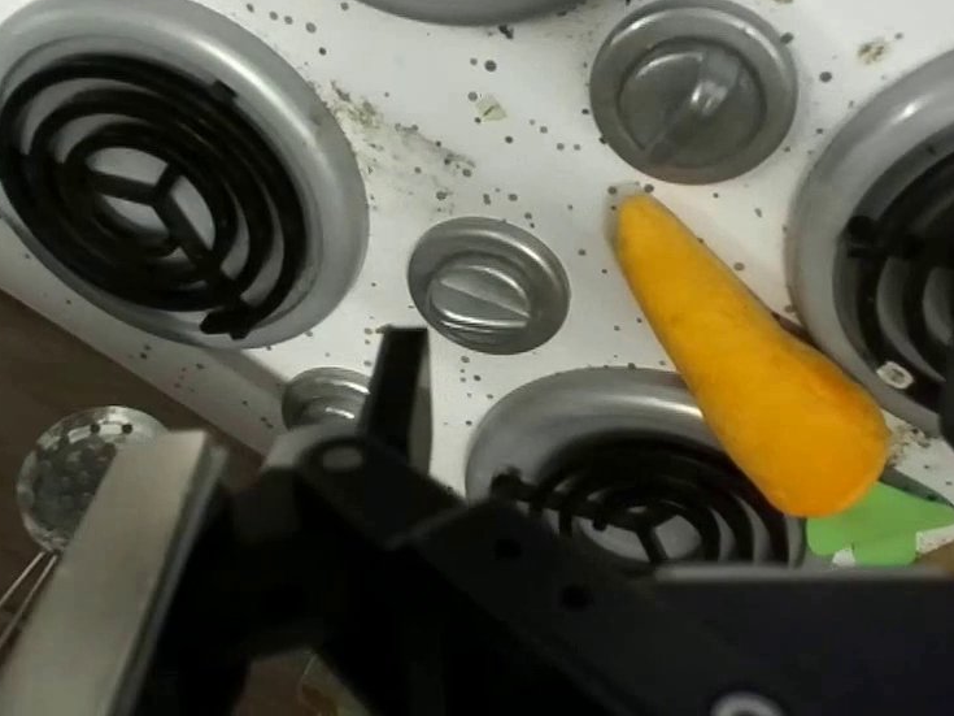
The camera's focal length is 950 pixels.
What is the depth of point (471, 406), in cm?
34.8
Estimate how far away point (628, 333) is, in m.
0.310
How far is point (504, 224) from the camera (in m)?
0.297
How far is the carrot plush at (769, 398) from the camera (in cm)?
27.0
